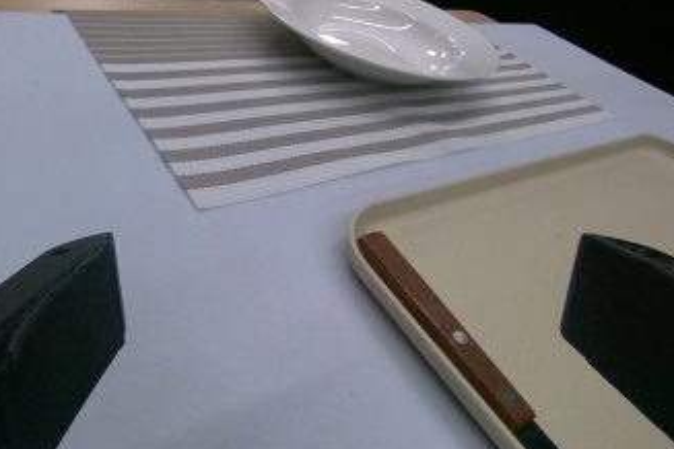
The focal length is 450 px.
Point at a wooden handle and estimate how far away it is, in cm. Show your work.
Location: (429, 312)
Endpoints: (365, 235), (525, 424)
Size in pixels = √((525 − 365)² + (424 − 235)²) = 248 px
True size ≈ 9.5 cm
Depth = focal length × true size / size in pixels = 450 × 9.5 / 248 = 17.2 cm
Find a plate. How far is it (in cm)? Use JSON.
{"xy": [384, 36], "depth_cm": 43.2}
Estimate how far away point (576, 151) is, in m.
0.333
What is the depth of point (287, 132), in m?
0.282
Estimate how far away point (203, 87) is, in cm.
29.8
